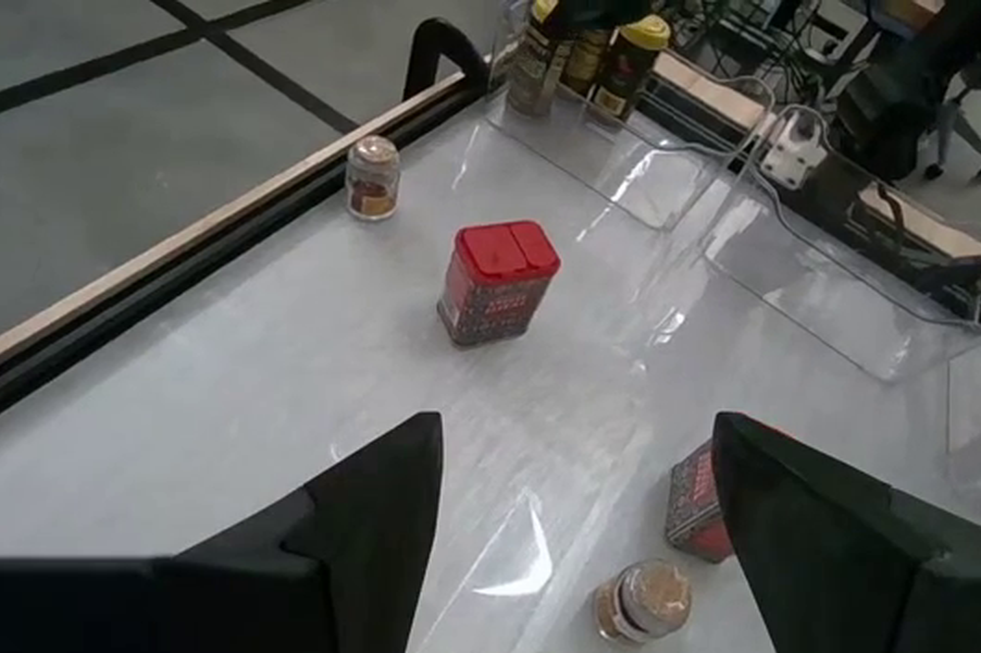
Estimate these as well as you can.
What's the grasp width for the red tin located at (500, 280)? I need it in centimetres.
7.0 centimetres
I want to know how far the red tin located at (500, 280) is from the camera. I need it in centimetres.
39.2 centimetres
